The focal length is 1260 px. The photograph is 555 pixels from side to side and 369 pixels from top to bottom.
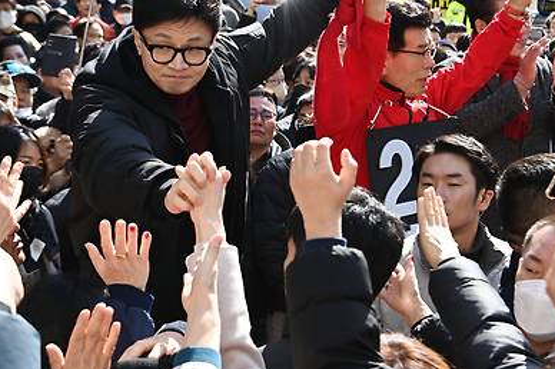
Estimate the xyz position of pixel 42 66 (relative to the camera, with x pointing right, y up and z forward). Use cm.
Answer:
(-141, 71, 761)

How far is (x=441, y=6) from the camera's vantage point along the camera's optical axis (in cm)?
1650

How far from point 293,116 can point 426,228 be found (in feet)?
11.0

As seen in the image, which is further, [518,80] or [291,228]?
[518,80]

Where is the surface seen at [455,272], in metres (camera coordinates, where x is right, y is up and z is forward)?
(0.36, -0.18, 2.57)

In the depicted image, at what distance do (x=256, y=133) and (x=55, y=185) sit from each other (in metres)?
0.94

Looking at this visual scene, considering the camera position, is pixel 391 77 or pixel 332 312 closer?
pixel 332 312

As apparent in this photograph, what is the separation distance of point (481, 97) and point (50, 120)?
7.60ft

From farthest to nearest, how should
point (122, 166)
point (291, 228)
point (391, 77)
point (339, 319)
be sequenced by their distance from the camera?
point (391, 77), point (122, 166), point (291, 228), point (339, 319)

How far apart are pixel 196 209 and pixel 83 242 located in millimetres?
974

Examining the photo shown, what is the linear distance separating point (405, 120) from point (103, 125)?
1442 mm

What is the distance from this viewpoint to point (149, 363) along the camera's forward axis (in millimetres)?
2385

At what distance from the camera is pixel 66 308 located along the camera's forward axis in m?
2.68

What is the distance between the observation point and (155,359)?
2.40 metres

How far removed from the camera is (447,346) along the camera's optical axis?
264 centimetres

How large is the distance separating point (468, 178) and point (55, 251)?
144cm

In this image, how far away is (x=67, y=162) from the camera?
216 inches

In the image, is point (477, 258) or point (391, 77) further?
point (391, 77)

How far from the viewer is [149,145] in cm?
325

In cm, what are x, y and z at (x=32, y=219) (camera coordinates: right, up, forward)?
(-85, -12, 438)

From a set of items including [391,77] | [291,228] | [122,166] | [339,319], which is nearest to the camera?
[339,319]

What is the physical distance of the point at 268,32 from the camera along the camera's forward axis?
3729 millimetres

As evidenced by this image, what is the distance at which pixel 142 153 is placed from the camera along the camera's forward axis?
10.4 feet
